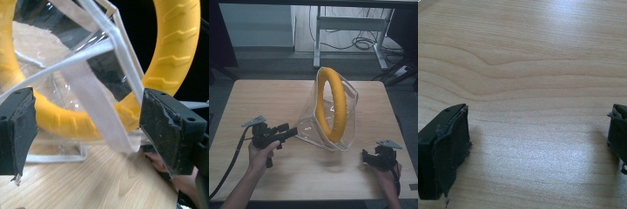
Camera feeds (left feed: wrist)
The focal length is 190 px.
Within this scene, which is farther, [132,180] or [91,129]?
[132,180]

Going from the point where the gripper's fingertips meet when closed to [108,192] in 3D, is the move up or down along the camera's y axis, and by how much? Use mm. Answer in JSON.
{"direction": "down", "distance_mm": 142}

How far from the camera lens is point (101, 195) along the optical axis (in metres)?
0.283

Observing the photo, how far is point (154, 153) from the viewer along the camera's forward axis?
1.422ft

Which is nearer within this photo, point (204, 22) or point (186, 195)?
point (186, 195)

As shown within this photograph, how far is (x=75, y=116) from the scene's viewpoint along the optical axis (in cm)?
23.1

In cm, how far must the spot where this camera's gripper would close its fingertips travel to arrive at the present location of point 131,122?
13.3

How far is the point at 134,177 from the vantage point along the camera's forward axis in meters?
0.375

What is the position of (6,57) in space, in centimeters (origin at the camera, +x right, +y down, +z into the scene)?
(-12.4, -5.9, 22.3)

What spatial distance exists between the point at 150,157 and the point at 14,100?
0.408 meters

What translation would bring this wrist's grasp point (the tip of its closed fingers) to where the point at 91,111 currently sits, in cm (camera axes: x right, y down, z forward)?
(-0.3, 1.2, 8.8)

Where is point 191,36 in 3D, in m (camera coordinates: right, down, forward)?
(0.086, -0.069, 0.204)

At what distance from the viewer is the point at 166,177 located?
45.5 cm

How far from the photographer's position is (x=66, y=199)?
0.237 meters

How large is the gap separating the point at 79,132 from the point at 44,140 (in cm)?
6.6

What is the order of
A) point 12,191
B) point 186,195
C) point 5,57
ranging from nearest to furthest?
point 12,191 < point 5,57 < point 186,195

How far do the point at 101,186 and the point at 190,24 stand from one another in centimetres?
24.5

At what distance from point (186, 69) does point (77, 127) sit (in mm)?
137

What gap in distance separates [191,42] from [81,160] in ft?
0.720

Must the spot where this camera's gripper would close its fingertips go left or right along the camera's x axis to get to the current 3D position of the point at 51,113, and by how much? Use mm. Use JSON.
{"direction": "left", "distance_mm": 55}

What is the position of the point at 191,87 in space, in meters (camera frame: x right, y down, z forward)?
(0.474, -0.094, 1.118)

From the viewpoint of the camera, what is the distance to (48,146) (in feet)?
0.896

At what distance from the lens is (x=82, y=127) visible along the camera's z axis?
228 mm

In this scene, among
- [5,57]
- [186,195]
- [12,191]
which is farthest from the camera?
[186,195]

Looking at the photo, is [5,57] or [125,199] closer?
[5,57]

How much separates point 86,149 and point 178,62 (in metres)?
0.196

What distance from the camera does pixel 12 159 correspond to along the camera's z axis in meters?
0.074
